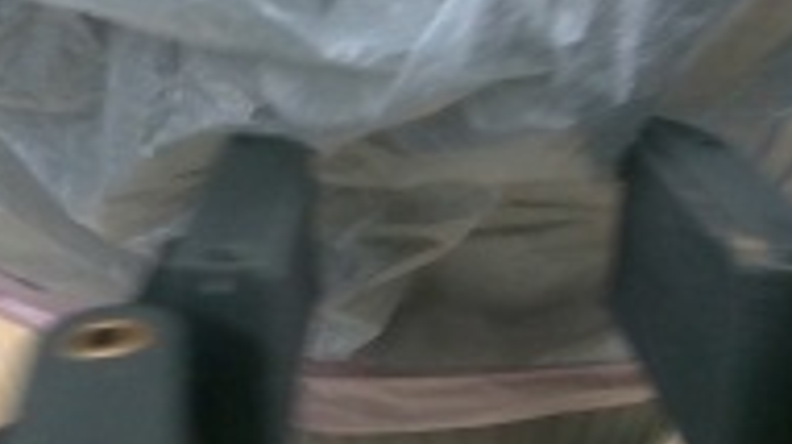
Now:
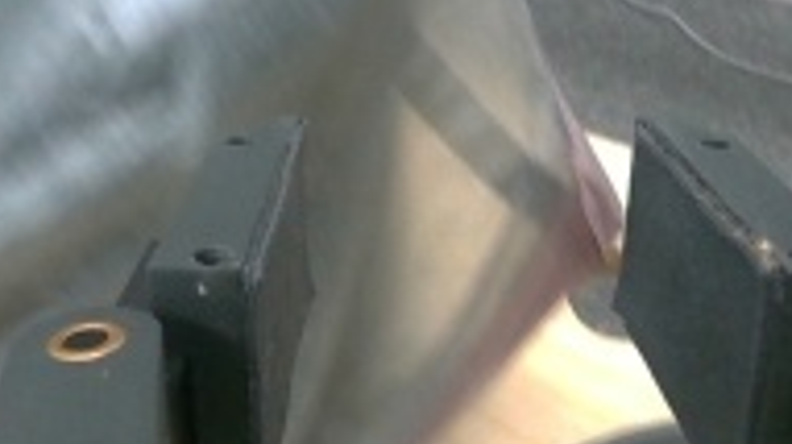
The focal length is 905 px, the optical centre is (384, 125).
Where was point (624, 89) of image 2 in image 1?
out of view
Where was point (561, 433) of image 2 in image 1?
out of view
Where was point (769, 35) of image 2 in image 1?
out of view
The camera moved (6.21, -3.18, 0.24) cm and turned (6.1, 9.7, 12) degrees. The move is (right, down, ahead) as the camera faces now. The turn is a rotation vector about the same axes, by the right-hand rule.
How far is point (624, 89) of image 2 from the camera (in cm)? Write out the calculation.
Same point in image 1: out of view, so can't triangulate
Depth ≈ 143.0 cm
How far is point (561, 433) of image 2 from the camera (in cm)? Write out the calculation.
Same point in image 1: out of view, so can't triangulate
Depth ≈ 35.1 cm
